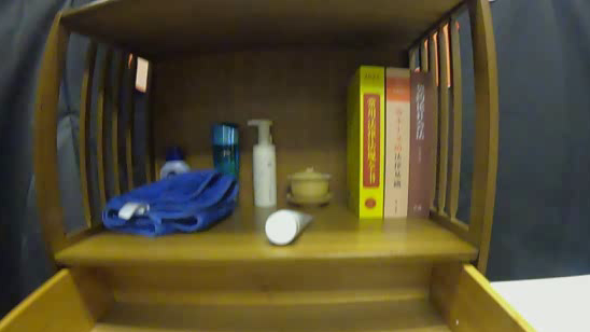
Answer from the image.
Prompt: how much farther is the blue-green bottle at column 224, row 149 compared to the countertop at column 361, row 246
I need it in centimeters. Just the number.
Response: 28.6

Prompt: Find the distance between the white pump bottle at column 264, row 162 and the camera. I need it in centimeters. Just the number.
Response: 69.9

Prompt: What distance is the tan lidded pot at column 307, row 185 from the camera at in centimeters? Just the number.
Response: 65.5

